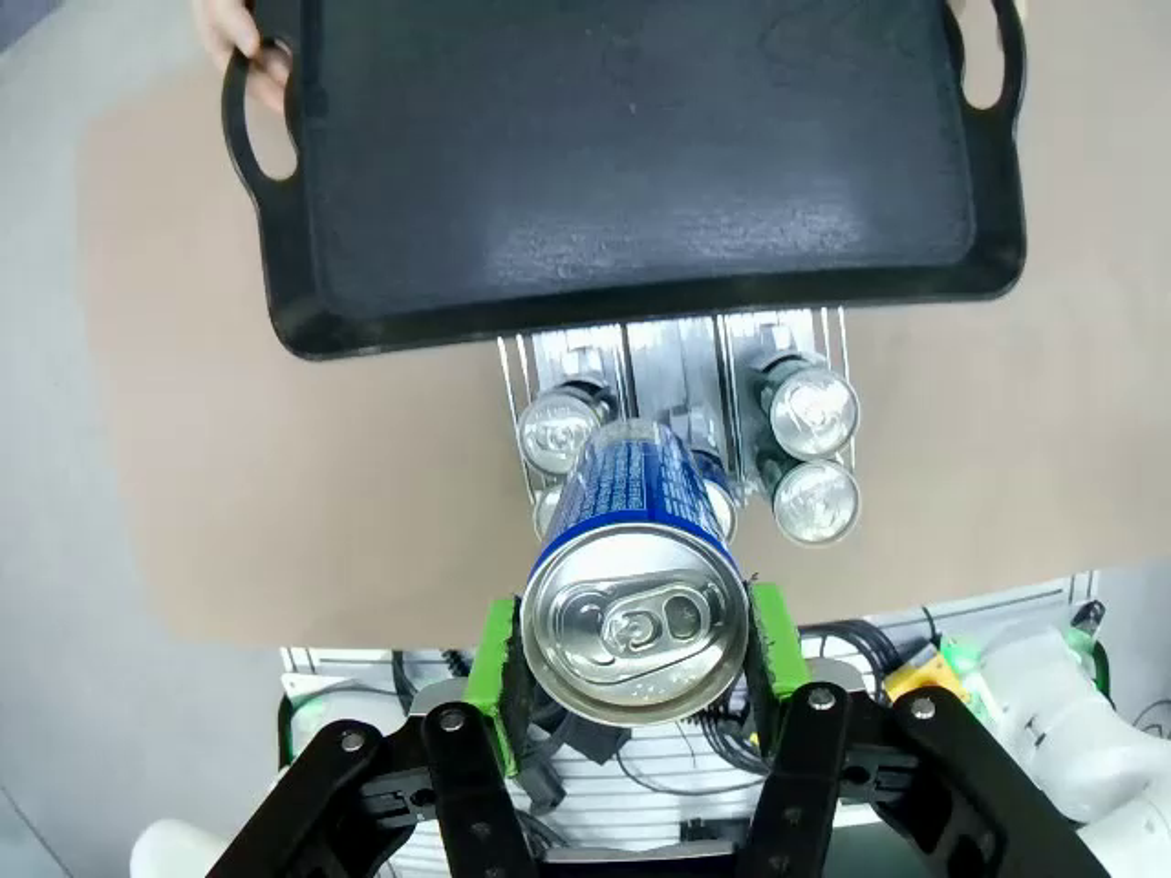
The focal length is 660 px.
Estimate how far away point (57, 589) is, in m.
1.780
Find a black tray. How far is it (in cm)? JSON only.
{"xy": [518, 165], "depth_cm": 31.3}
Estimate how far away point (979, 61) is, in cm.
41.0
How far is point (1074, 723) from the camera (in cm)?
48.4
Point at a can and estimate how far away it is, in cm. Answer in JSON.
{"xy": [635, 599], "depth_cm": 12.9}
